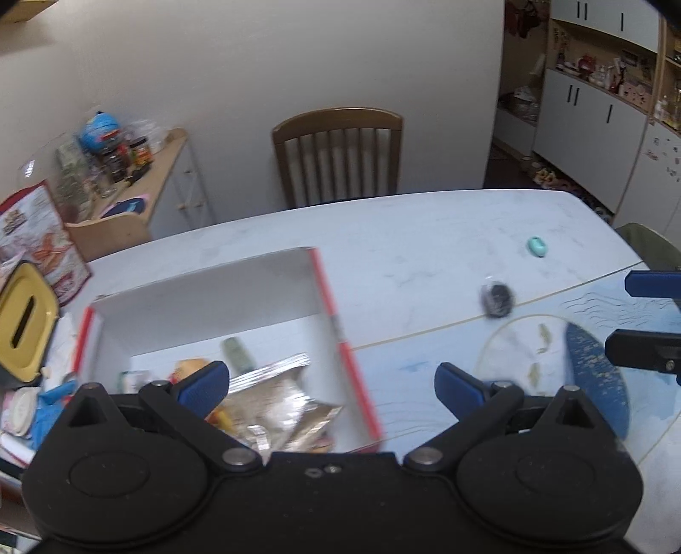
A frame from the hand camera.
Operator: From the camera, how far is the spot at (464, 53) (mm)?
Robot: 911
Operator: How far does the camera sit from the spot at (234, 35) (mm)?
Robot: 736
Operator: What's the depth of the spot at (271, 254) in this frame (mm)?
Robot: 319
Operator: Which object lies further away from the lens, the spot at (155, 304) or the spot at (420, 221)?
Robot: spot at (420, 221)
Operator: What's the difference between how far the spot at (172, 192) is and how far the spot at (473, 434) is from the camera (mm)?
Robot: 669
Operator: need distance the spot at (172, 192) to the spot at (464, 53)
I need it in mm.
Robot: 1170
